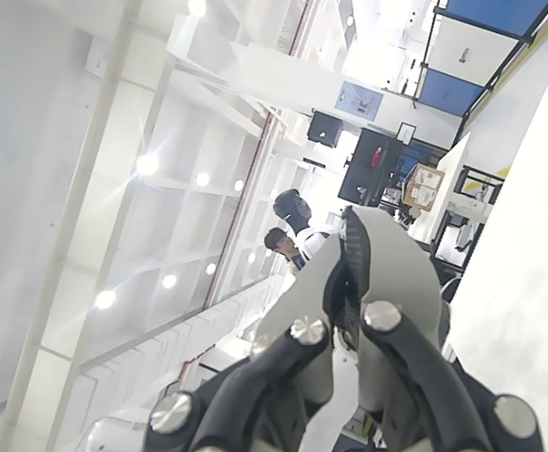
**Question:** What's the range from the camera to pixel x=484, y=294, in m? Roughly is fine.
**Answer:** It's about 0.50 m away.

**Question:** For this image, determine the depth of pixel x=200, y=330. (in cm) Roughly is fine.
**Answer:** 537 cm from the camera.

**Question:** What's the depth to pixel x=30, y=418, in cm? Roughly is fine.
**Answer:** Estimated at 387 cm.

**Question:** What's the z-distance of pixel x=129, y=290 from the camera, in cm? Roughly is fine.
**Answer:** 454 cm from the camera.

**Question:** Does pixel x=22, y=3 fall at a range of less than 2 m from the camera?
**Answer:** No

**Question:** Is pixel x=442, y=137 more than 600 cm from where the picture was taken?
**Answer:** No

